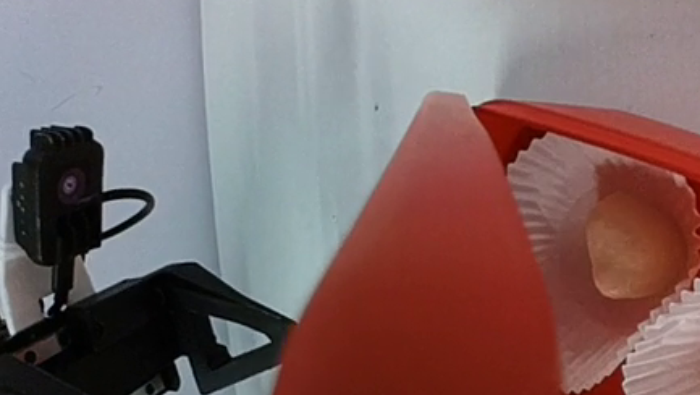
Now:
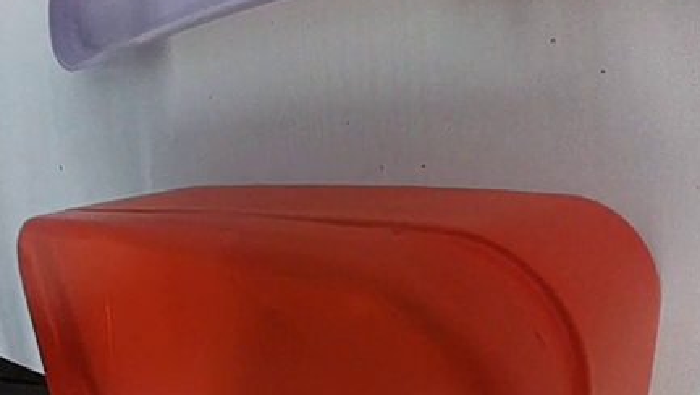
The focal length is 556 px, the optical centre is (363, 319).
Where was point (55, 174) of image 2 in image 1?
[364, 117]
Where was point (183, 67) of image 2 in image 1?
[606, 0]
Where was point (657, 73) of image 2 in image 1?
out of view
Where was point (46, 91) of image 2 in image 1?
[357, 25]
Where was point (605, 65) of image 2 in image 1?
out of view
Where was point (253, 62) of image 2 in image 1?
out of view
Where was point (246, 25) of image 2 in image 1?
out of view
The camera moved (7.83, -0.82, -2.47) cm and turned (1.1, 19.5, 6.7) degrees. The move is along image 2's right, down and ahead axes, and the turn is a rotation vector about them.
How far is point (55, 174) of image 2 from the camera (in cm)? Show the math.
In image 1: (364, 117)
Lens distortion: too large to triangulate
Estimated depth ≈ 28.8 cm
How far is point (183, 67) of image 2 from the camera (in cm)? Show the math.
In image 1: (606, 0)
Lens distortion: too large to triangulate
Estimated depth ≈ 18.3 cm
